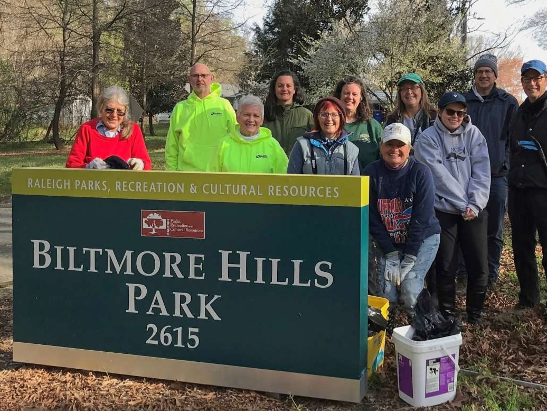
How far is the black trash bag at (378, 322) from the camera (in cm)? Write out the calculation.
Edge pixels: (369, 305), (369, 336)
Real size ≈ 20.0 cm
Apparent size = 336 − 305 = 31 px
Focal length ≈ 560 px
Depth = focal length × real size / apparent size = 560 × 20.0 / 31 = 361.3 cm
